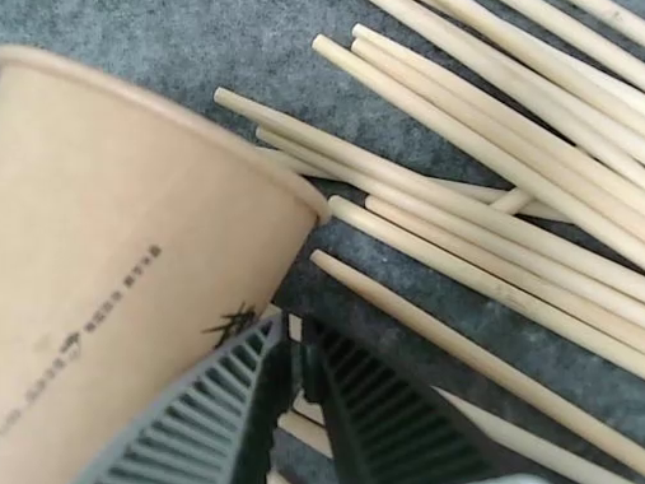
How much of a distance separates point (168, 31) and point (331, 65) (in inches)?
2.07

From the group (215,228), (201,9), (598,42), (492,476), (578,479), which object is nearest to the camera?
(492,476)

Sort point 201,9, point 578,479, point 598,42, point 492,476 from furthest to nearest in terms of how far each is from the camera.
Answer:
point 201,9 > point 598,42 > point 578,479 > point 492,476

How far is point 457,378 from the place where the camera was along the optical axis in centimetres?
14.6

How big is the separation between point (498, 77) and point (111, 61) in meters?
0.116

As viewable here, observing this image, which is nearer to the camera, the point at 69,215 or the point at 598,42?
the point at 69,215

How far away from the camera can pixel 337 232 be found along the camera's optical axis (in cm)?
15.8

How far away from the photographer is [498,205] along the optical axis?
0.147 meters

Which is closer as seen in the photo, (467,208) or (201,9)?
(467,208)

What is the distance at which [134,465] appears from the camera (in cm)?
8.6

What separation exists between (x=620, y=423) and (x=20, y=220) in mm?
139

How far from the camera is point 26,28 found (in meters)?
0.184

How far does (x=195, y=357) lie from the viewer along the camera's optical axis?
111 millimetres

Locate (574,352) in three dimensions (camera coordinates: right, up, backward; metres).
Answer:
(0.064, -0.028, -0.145)

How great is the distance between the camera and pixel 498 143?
0.149 m

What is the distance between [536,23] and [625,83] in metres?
0.030

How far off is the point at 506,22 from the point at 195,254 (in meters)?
0.121

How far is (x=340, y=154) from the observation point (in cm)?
15.6

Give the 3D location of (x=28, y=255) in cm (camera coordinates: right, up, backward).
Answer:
(-4.9, -0.2, -9.8)

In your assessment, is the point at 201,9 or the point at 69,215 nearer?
the point at 69,215

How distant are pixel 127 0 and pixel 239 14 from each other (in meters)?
0.037

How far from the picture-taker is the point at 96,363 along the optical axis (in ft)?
0.334

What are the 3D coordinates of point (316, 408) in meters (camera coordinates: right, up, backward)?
(-0.002, -0.042, -0.146)
